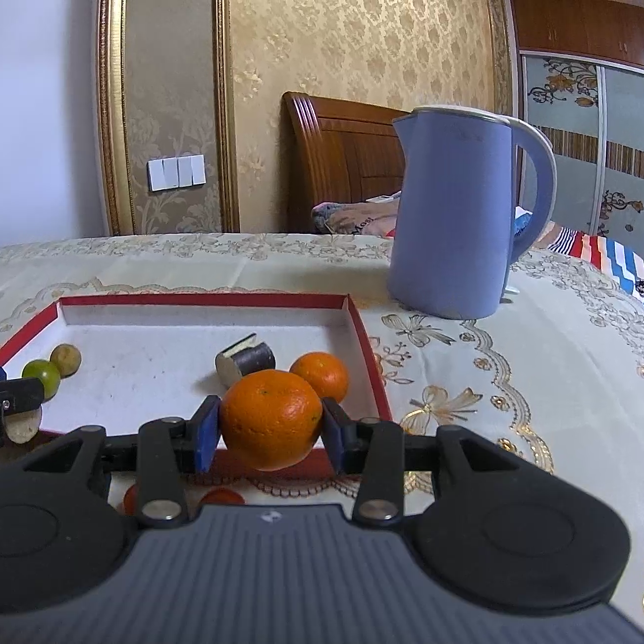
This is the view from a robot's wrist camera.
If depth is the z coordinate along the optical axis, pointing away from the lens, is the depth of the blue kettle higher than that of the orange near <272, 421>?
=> yes
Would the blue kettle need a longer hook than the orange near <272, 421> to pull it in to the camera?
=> yes
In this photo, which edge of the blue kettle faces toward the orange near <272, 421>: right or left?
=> left
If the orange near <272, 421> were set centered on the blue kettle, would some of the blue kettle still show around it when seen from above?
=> yes
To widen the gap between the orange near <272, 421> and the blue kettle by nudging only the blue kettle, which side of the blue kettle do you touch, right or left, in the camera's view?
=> left
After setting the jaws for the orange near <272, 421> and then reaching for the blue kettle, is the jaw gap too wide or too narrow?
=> too narrow
